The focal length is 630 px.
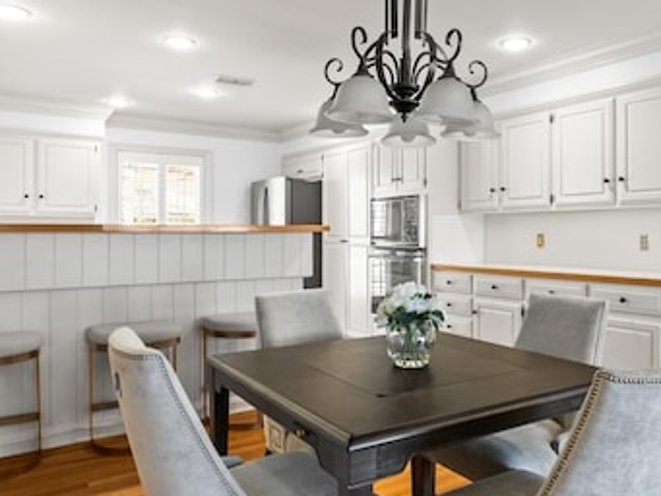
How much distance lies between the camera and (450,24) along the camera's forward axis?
3.43m

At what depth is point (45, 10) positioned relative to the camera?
3467 millimetres

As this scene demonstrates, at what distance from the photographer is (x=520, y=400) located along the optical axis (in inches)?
64.4

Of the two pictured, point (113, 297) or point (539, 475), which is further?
point (113, 297)

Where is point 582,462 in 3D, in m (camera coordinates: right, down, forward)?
(0.47, 0.40, 1.14)

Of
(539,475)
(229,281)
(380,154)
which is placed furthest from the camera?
(380,154)

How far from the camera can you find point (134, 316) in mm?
3605

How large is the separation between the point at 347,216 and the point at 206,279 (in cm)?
255

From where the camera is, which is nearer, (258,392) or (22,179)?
(258,392)

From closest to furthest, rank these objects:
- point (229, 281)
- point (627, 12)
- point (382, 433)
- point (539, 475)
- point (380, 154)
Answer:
1. point (382, 433)
2. point (539, 475)
3. point (627, 12)
4. point (229, 281)
5. point (380, 154)

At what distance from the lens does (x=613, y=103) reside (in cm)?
372

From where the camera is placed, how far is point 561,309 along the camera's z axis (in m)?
2.54

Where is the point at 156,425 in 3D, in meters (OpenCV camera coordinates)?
(-0.37, 0.38, 1.41)

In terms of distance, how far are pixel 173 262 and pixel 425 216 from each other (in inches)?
84.2

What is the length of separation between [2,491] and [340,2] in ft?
8.95

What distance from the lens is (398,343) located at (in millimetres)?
2035

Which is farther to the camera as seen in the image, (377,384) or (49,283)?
(49,283)

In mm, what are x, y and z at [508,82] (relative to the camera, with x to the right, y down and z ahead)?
(1295, -1198, 4394)

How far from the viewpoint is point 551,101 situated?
4.10m

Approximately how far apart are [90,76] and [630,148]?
385 cm

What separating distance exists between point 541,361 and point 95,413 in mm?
2497

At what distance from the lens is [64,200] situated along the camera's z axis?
5943 millimetres

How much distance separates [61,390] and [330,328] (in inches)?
61.9
